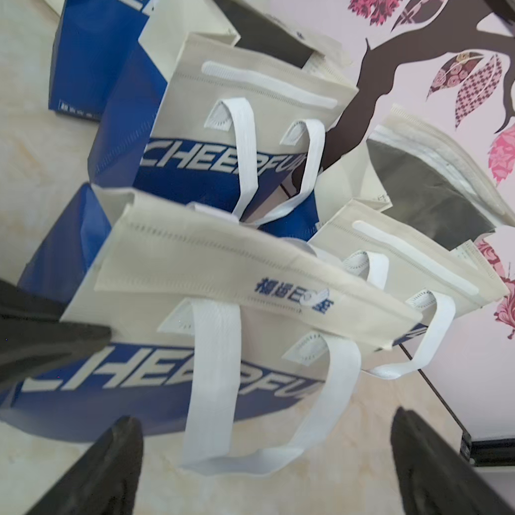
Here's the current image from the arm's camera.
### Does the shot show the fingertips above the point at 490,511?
yes

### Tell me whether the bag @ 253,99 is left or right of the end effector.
left

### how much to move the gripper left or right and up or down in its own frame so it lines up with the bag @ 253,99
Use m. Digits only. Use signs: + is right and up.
-0.014, +0.062

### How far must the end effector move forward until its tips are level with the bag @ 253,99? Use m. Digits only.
0.248

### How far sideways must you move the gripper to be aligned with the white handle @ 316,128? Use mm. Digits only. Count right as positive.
+45

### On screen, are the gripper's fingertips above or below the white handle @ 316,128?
below

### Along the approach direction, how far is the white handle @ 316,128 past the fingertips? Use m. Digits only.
0.274

